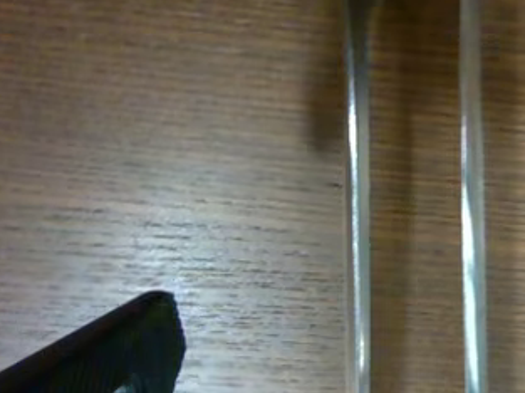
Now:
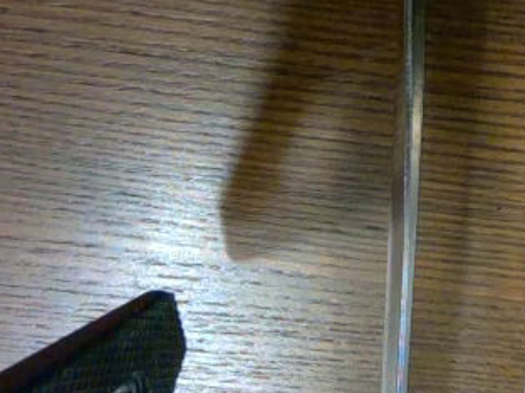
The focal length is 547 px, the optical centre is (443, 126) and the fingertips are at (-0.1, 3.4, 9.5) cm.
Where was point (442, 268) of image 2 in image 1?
[392, 219]
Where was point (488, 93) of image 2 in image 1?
[422, 67]
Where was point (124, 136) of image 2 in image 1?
[128, 114]
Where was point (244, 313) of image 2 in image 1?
[228, 267]
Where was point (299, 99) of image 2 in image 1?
[269, 78]
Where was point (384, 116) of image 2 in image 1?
[337, 90]
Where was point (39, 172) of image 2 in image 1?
[56, 147]
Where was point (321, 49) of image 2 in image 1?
[285, 36]
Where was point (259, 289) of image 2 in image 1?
[240, 244]
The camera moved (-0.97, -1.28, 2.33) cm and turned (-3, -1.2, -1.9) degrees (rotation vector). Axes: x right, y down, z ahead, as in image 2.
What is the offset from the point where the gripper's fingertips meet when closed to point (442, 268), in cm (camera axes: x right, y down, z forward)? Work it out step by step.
Same point in image 1: (392, 219)
Lens distortion: small
Corrected for the turn = (392, 219) rotated by (3, 1.2, 1.9) degrees = (401, 188)
Shift in y = 188 - 268 = -80 px
Pixels from centre = 188 - 126 = 62 px
Depth = (focal length · move down - pixels from centre · move ahead) / shift = (547 · (-1.28) - 62 · 2.33) / (-80) = (-700.16 - 144.46) / (-80) = -844.62 / (-80) = 10.6 cm
Right of the camera = (x - centre x) · depth / focal length = (442 - 443) · 10.6 / 547 = 0.0 cm
Down from the camera = (y - centre y) · depth / focal length = (268 - 126) · 10.6 / 547 = 2.8 cm
Offset = (right, down, depth) - fingertips = (0.0, 2.8, 10.6) - (-0.1, 3.4, 9.5) = (0.1, -0.6, 1.1) cm
Between the fingers? maybe
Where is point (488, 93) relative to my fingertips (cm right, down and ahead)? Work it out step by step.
Same point in image 1: (422, 67)
Lens distortion: small
Corrected for the turn = (422, 67) rotated by (3, 1.2, 1.9) degrees = (436, 37)
Shift in y = 37 - 93 = -56 px
Pixels from centre = 37 - 126 = -89 px
Depth = (focal length · move down - pixels from centre · move ahead) / shift = (547 · (-1.28) - (-89) · 2.33) / (-56) = (-700.16 - (-207.37)) / (-56) = -492.79 / (-56) = 8.8 cm
Right of the camera = (x - centre x) · depth / focal length = (488 - 443) · 8.8 / 547 = 0.7 cm
Down from the camera = (y - centre y) · depth / focal length = (93 - 126) · 8.8 / 547 = -0.5 cm
Offset = (right, down, depth) - fingertips = (0.7, -0.5, 8.8) - (-0.1, 3.4, 9.5) = (0.8, -3.9, -0.7) cm
Between the fingers? no
